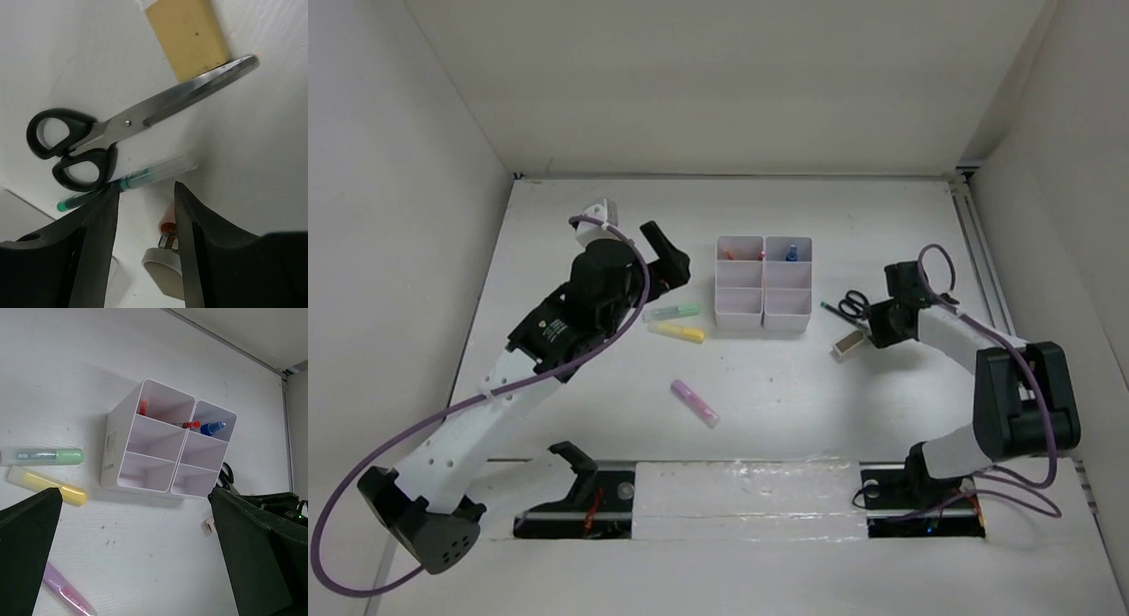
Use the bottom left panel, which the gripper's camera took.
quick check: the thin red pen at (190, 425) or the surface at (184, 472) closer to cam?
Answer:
The thin red pen at (190, 425).
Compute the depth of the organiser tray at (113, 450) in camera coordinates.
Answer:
39.6 centimeters.
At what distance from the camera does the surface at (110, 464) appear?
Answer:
39.8 centimeters.
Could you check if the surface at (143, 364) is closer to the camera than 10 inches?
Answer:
No.
